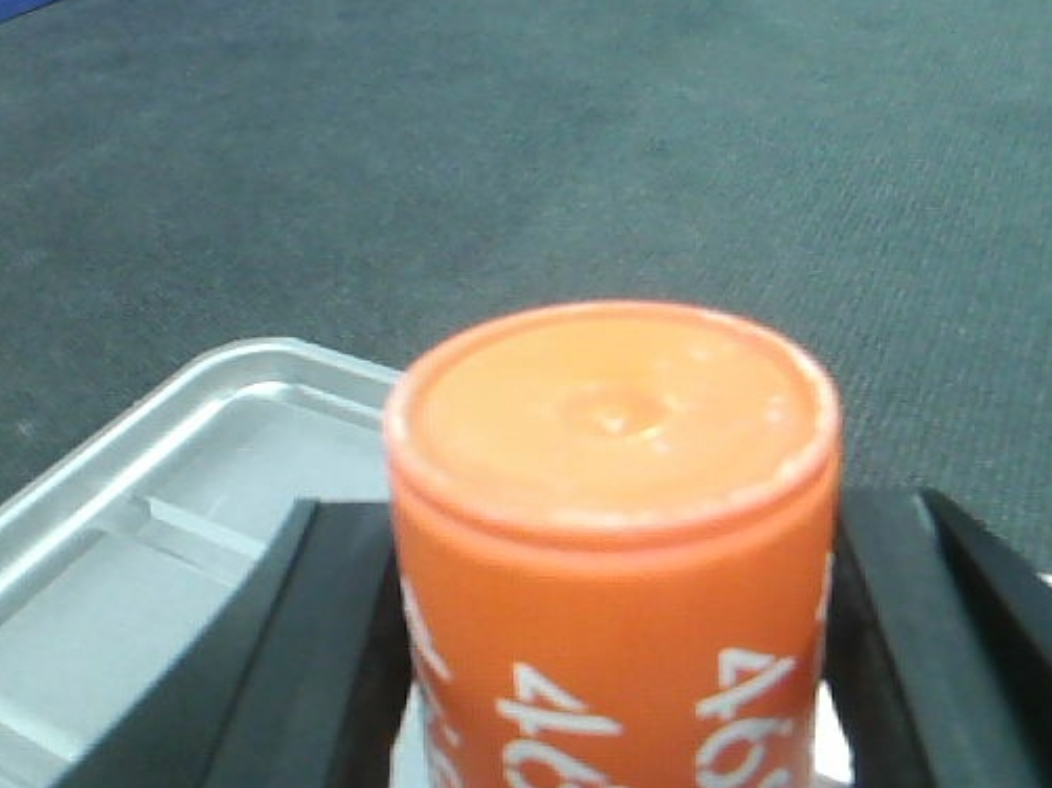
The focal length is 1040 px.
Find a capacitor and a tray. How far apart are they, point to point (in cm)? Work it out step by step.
Capacitor: pixel (619, 445), depth ≈ 8.6 cm
Tray: pixel (126, 529), depth ≈ 19.2 cm
Offset in the image plane ≈ 9.4 cm
Depth offset = 19.2 - 8.6 = 10.6 cm
Total distance = √(offset in the image plane² + depth offset²) = √(9.4² + 10.6²) = 14.2 cm
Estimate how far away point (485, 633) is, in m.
0.081
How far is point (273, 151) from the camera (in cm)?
32.5
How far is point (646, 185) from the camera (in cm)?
30.4
